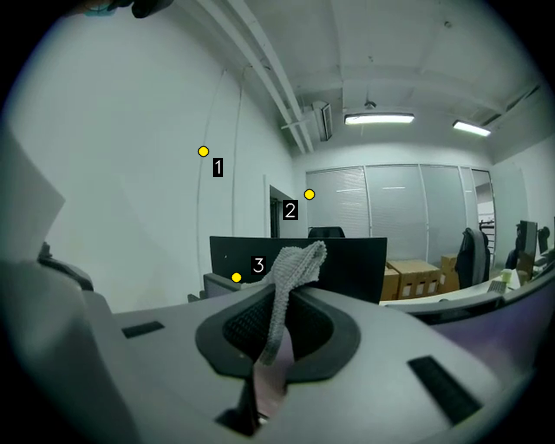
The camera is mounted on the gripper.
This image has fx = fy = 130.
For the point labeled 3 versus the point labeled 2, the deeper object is the point labeled 2.
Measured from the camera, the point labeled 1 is 29.6 inches away.
